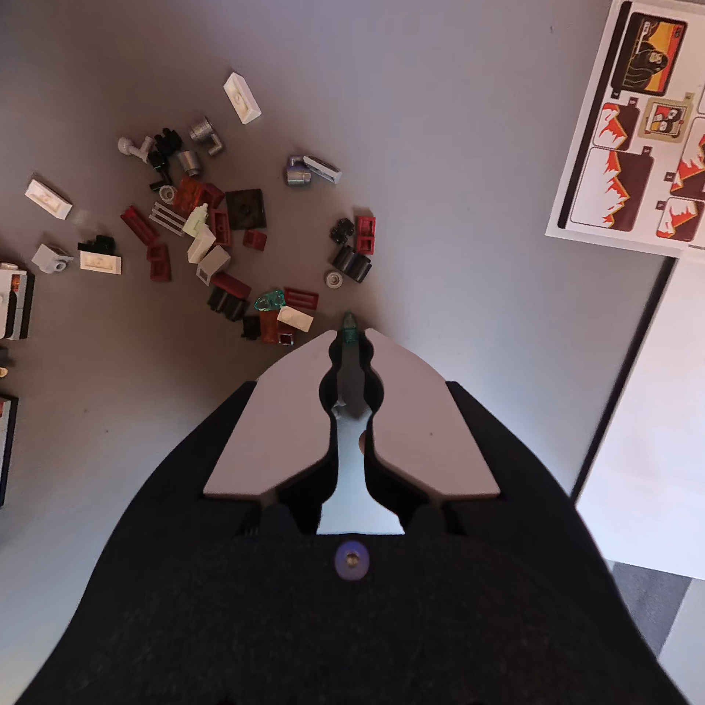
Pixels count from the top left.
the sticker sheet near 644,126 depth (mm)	131
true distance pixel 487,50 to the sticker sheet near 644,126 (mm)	77
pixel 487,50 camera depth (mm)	126
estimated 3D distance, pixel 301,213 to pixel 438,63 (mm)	86
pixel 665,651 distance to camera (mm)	182
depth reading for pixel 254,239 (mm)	136
